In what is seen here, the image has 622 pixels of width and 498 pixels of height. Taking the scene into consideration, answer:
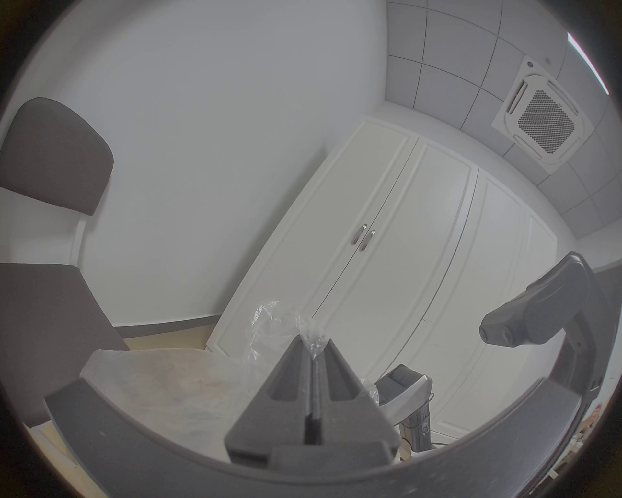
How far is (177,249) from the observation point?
621mm

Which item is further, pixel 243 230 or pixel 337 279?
pixel 243 230

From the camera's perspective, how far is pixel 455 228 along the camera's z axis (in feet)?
2.060

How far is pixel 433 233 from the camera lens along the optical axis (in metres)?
0.653

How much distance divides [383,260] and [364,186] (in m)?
0.372

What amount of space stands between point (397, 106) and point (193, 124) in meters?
2.097

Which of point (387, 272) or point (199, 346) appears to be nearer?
point (387, 272)

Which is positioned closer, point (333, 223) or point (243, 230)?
point (333, 223)

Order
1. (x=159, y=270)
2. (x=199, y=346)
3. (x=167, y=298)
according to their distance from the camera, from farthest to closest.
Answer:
(x=199, y=346) > (x=167, y=298) > (x=159, y=270)

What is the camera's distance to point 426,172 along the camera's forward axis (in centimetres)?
71.1

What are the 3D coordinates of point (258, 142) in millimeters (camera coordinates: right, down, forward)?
(-242, -497, 677)

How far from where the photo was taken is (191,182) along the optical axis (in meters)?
0.531

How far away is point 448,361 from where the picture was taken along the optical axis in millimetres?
513

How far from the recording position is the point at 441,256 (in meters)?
0.625

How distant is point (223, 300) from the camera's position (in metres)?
1.115

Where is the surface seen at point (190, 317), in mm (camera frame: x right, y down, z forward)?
(-771, 432, 878)

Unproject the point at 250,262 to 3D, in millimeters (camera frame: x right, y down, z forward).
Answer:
(-441, 95, 1176)

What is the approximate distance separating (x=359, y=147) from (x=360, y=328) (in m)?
0.931

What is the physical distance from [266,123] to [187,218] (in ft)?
1.796

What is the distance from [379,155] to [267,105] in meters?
0.617

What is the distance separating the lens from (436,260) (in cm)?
62.8

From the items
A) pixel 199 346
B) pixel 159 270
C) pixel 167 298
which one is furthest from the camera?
pixel 199 346

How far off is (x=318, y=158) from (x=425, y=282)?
3.499 feet
